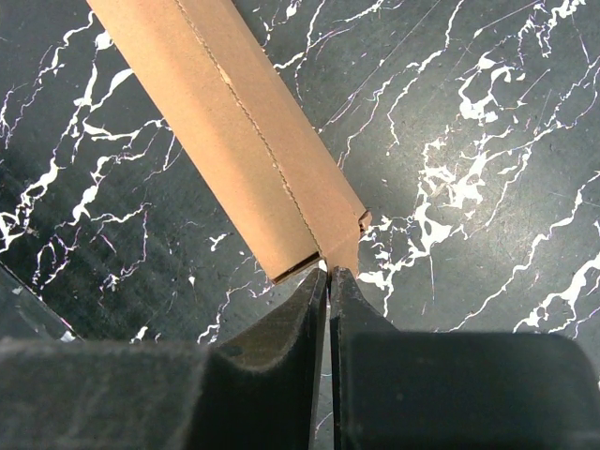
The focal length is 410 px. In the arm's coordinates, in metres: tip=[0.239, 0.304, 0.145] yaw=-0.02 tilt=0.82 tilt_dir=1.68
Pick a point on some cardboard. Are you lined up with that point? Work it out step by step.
Cardboard: pixel (183, 39)
Going straight down, the gripper lands at: (358, 243)
Error right in the image: about -0.069 m
Error up in the image: about 0.100 m
Image right, in the arm's axes = (cos(yaw), sin(yaw)) = (cos(-0.02), sin(-0.02)) = (1.000, -0.020)
Image up, in the arm's axes = (-sin(yaw), cos(yaw)) = (0.020, 1.000)
Move = error right * image right + error up * image up = -0.069 * (1.000, -0.020) + 0.100 * (0.020, 1.000) = (-0.067, 0.101) m
Target = tip + move = (0.239, 0.304) + (-0.067, 0.101) = (0.172, 0.405) m
Distance to move = sqrt((-0.067)^2 + 0.101^2) = 0.121 m
Lined up (within 0.02 m)? 0.121 >= 0.02, so no
